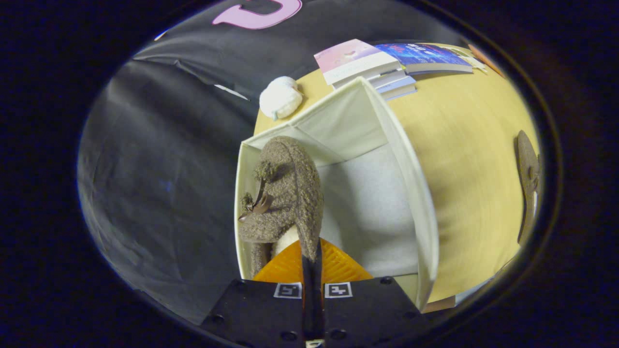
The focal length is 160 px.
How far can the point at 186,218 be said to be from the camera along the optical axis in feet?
1.296

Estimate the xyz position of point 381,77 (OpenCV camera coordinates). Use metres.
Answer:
(0.134, -0.234, 0.228)

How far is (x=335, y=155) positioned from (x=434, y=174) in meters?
0.174

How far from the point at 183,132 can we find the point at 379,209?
0.674 m

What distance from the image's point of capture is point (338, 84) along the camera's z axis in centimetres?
25.3

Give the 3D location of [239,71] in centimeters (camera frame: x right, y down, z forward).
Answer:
(-34.9, -58.7, 51.0)

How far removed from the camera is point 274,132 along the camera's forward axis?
0.182 metres

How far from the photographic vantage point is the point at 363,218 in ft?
0.836

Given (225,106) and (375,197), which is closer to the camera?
(375,197)

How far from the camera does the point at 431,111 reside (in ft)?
0.712

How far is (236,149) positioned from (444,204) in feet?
2.341

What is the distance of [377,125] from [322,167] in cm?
15.6

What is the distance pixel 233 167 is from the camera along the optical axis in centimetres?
58.4

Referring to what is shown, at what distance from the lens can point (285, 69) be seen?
0.552 meters

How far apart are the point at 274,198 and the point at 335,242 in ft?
0.651

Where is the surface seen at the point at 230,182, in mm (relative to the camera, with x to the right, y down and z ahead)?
(-321, 11, 561)

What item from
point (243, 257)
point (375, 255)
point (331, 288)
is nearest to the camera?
point (331, 288)

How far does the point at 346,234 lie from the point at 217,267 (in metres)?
0.500

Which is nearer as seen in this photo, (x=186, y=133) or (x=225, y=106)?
(x=186, y=133)

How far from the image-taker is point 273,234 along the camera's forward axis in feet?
0.397

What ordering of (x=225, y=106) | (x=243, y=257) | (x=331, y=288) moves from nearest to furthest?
(x=331, y=288)
(x=243, y=257)
(x=225, y=106)

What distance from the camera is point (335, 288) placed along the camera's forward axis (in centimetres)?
6.3
